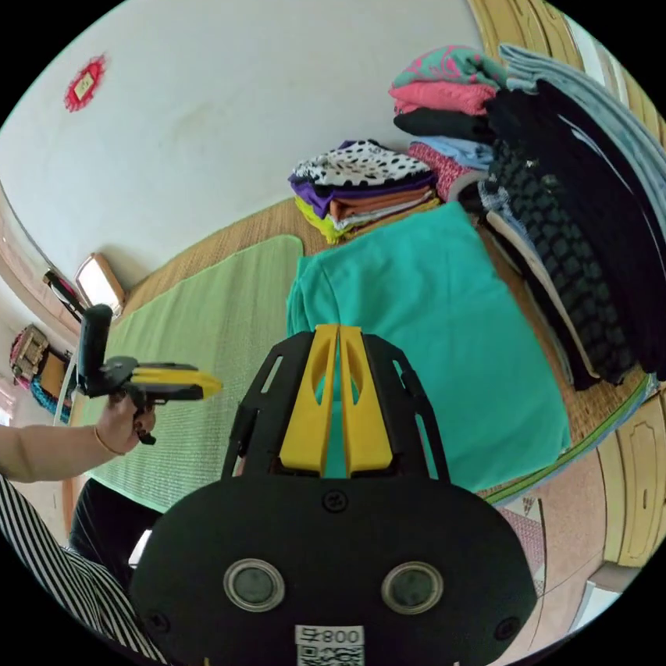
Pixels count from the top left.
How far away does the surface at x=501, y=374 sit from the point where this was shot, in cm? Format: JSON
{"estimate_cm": 19.3}
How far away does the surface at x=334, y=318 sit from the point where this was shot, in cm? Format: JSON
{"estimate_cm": 28.2}
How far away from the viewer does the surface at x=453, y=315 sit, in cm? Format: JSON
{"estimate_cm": 24.0}
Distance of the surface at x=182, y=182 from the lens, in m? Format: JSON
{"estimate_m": 0.566}
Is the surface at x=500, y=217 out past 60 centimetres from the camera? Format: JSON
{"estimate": false}
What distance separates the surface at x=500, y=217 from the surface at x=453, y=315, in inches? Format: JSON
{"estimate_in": 9.3}
